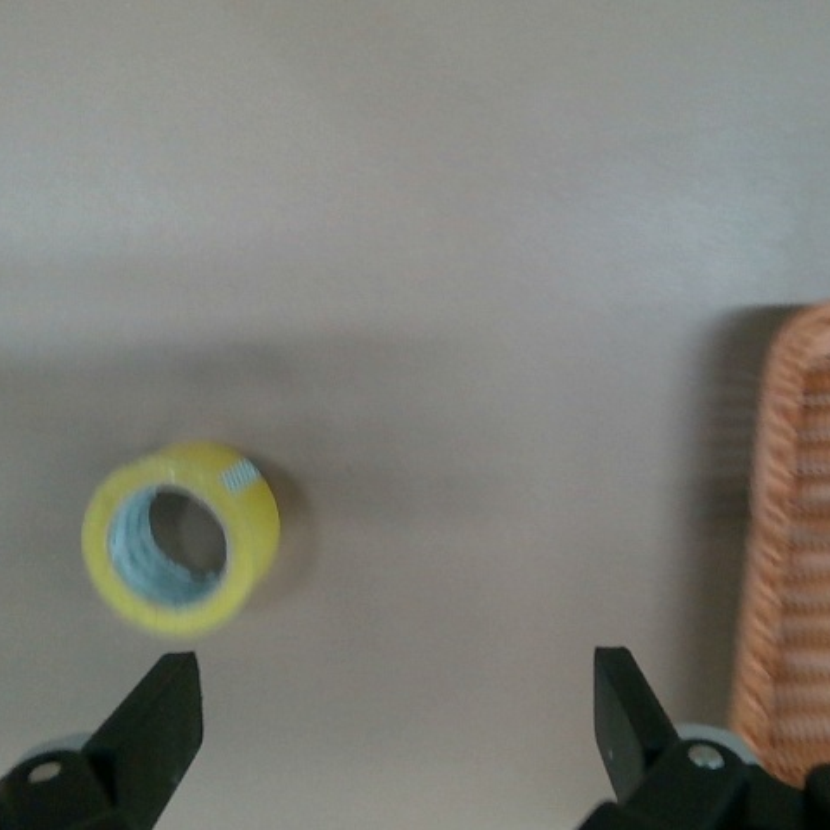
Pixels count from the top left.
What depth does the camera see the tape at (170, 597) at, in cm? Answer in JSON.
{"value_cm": 40.0}
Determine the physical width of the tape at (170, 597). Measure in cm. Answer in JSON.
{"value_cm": 11.2}
